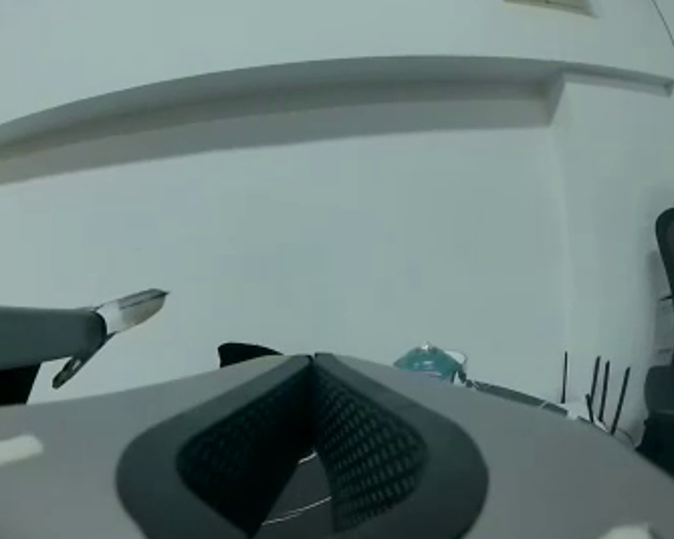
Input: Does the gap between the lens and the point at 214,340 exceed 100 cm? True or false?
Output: False.
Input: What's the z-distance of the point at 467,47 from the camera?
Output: 61.3 cm.
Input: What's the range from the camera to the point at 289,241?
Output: 79.6 cm.
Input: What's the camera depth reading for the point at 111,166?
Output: 73.2 cm.
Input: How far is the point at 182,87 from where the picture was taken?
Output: 61.8 cm.
